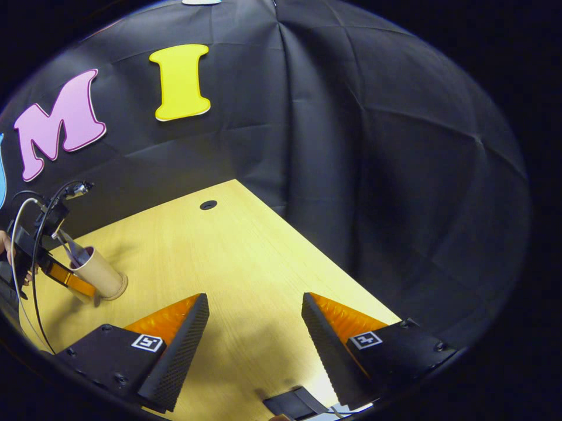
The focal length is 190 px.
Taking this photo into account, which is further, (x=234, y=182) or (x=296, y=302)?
(x=234, y=182)

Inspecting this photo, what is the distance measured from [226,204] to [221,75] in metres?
0.455

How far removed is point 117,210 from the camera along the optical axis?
1.540ft

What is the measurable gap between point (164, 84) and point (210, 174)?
38.6 cm

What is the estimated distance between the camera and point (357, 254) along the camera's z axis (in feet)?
2.110

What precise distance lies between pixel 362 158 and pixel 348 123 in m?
0.121

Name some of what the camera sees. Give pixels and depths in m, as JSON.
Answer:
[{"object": "coaster", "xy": [119, 292], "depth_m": 0.234}]

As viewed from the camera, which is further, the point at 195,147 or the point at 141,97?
the point at 195,147

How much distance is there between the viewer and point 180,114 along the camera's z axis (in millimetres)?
422

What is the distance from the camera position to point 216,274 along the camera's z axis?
0.998ft

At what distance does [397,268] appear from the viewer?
1.632ft

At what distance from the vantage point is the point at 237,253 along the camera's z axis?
13.89 inches

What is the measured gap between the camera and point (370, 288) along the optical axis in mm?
620

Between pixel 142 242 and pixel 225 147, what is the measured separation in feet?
1.384

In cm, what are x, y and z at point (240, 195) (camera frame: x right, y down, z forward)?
(-12.4, -5.5, 57.1)

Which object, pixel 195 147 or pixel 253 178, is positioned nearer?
pixel 195 147

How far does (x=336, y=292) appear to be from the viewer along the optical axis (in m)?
0.258

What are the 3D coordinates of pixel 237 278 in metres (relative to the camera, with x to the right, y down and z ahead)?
(-0.071, 0.131, 0.297)
